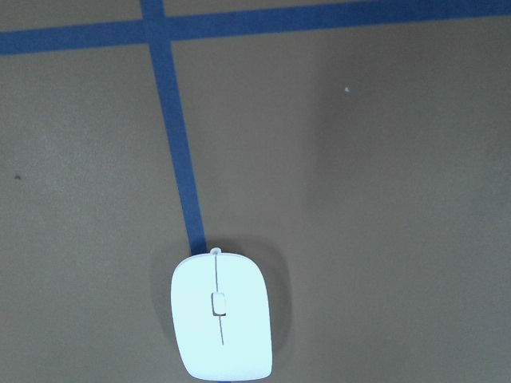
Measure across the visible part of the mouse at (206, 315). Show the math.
Real size: about 5.6 cm
Edges: (172, 318), (268, 310)
Size in pixels = sqrt((268 - 172)^2 + (318 - 310)^2) = 96 px
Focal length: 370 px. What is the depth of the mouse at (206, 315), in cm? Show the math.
Depth = focal length * real size / size in pixels = 370 * 5.6 / 96 = 21.6 cm
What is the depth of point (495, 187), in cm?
19.7
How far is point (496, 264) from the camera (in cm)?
22.1
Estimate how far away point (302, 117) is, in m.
0.18
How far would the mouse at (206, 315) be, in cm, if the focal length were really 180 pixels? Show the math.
Depth = focal length * real size / size in pixels = 180 * 5.6 / 96 = 10.5 cm
